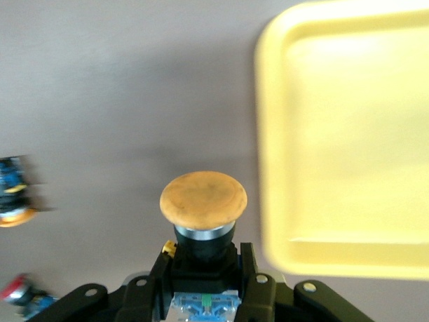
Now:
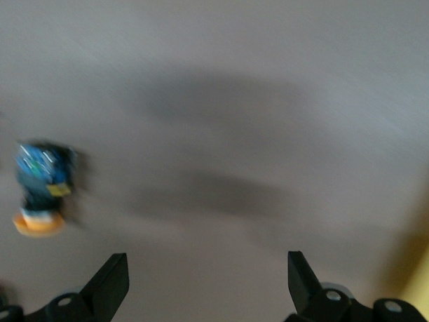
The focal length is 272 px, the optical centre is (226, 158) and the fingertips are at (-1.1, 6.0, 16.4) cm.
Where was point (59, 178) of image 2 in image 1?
[12, 181]
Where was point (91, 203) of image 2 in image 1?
[51, 191]
